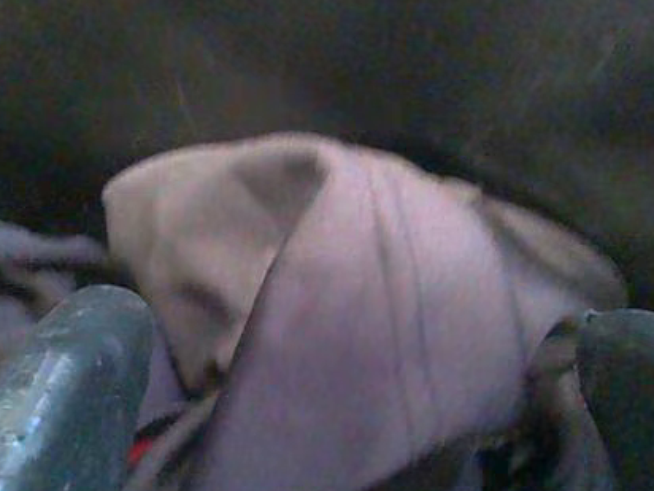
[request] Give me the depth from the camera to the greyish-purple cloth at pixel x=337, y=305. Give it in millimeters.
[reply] Roughly 111 mm from the viewpoint.
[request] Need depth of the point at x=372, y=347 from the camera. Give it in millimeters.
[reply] 112 mm or so.
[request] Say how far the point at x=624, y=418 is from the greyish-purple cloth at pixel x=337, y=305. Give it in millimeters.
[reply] Just about 47 mm.
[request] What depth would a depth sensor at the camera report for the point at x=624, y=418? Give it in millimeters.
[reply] The depth is 90 mm.
